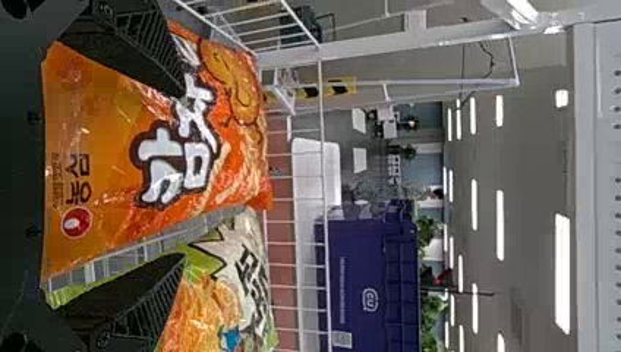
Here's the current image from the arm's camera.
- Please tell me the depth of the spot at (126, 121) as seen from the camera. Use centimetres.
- ~16.8 cm
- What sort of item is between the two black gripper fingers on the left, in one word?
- bag
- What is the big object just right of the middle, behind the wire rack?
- a dark blue plastic crate
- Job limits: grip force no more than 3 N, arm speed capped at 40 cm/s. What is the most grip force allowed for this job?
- 3 N
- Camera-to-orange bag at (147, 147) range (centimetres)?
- ~17.8 cm
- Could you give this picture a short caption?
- A robot gripper reaches for snacks by a white wire rack in a brightly lit room.
